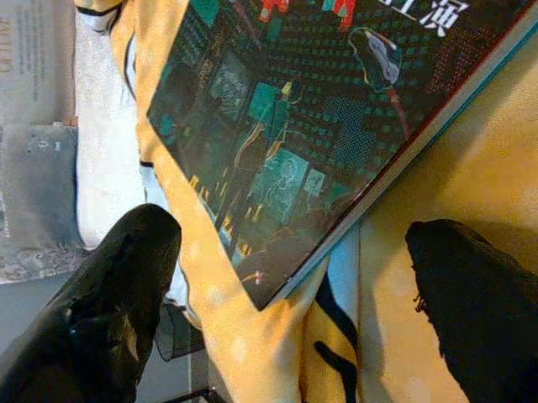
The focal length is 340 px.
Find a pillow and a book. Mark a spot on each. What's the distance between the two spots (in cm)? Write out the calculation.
Pillow: pixel (39, 239), depth ≈ 100.2 cm
Book: pixel (292, 107), depth ≈ 12.8 cm
Difference across the image ≈ 70.3 cm
Depth difference = 100.2 - 12.8 = 87.4 cm
Total distance = sqrt(difference across the image^2 + depth difference^2) = sqrt(70.3^2 + 87.4^2) = 112.2 cm
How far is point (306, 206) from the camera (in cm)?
12.1
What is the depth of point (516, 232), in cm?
9.1
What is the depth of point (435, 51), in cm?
8.5
